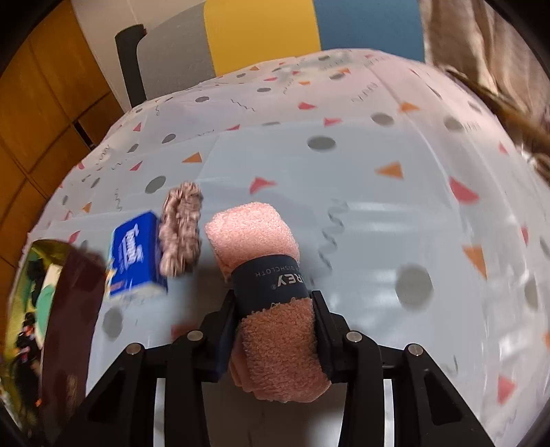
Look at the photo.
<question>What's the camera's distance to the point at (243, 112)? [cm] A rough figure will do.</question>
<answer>33</answer>
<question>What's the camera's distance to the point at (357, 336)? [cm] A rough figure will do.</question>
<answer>8</answer>
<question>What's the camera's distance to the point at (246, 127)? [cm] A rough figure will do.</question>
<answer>28</answer>
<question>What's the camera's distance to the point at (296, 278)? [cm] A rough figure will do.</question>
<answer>11</answer>
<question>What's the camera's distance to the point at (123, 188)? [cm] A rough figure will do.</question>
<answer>25</answer>
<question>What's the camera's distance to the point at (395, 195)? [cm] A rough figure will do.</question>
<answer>16</answer>
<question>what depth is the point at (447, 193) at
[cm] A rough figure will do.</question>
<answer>15</answer>
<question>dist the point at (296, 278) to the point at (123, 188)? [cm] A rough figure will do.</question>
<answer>29</answer>
